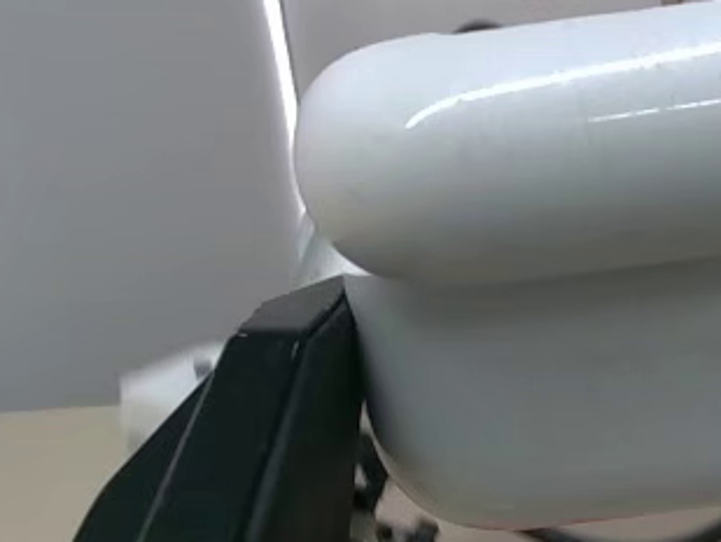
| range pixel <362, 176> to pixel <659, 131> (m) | 0.024 |
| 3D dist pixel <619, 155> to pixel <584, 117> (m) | 0.004 |
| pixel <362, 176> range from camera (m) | 0.076 |
